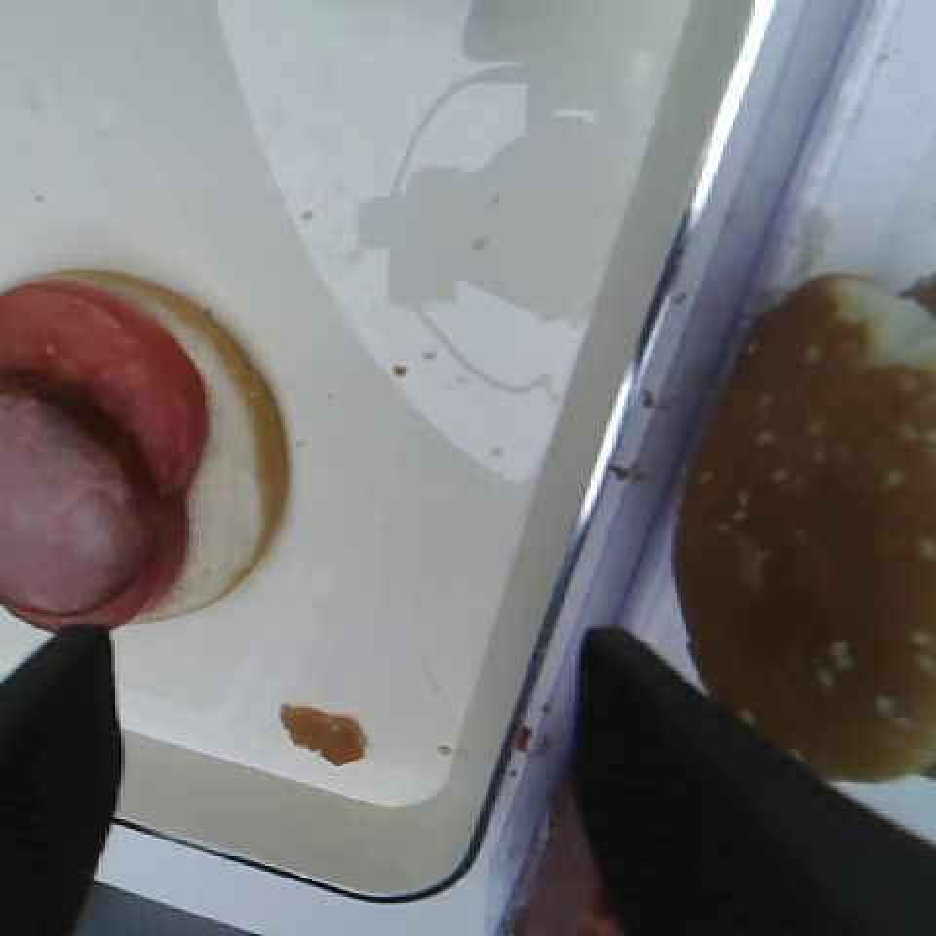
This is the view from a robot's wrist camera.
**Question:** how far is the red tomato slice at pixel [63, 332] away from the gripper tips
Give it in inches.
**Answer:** 4.9 inches

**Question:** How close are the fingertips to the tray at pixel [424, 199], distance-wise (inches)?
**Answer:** 4.8 inches

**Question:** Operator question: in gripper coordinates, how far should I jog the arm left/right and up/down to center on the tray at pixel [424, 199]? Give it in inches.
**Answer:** 0.7 inches to the right, 1.8 inches up

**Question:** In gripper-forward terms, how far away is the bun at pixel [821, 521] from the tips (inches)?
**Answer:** 1.0 inches

